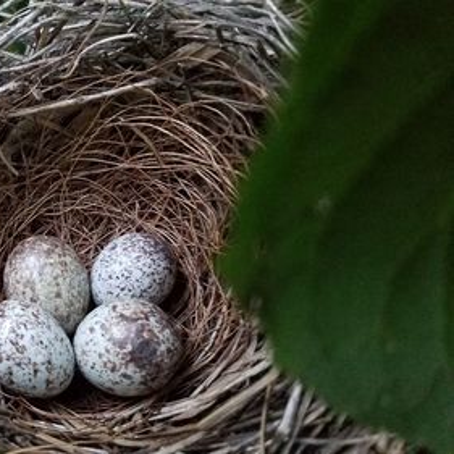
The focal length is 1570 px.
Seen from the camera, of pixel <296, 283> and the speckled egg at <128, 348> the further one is the speckled egg at <128, 348>.
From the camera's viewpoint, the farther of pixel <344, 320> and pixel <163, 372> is pixel <163, 372>.
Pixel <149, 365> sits 28.5 cm from the camera.
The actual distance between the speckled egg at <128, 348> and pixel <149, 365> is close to 0.5 cm.
